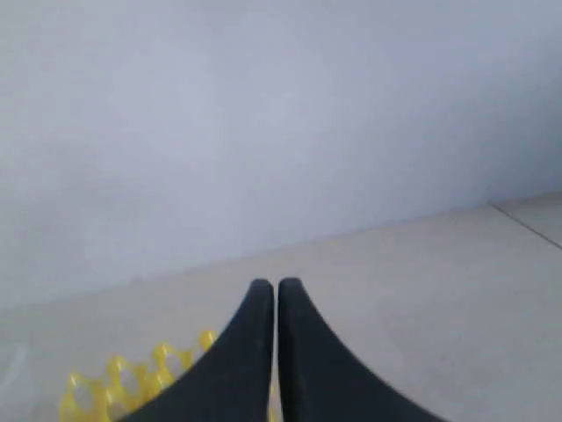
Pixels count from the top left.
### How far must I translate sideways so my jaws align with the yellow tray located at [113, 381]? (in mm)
167 millimetres left

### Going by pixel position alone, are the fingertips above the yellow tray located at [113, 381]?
yes

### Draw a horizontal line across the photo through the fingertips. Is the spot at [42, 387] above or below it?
below

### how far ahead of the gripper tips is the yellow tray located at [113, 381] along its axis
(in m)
about 0.254 metres

